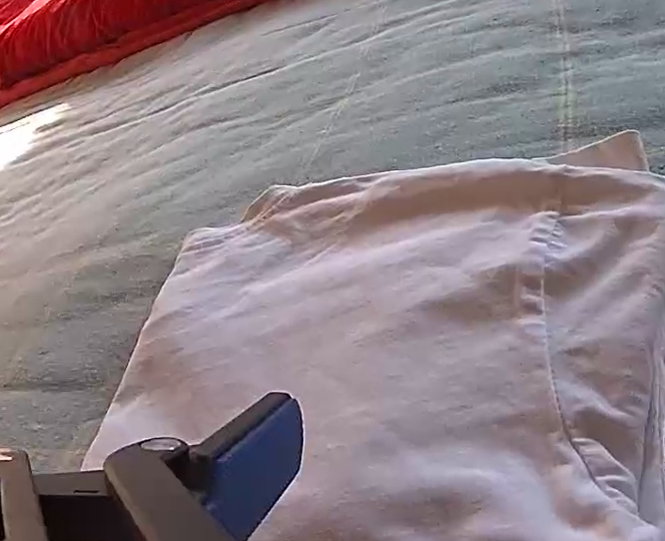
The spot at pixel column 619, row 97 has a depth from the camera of 36.5 cm.
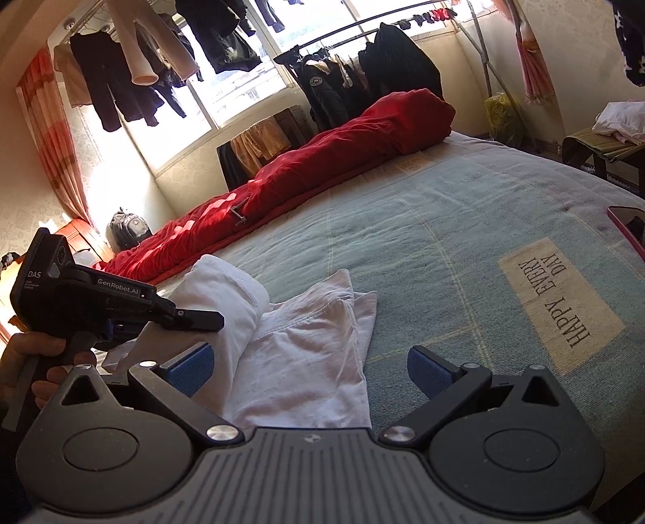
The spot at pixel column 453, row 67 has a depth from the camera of 191.0 cm.
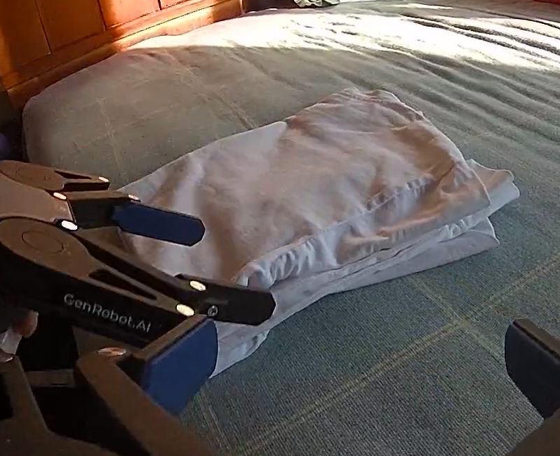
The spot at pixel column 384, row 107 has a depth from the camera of 50.4 cm.
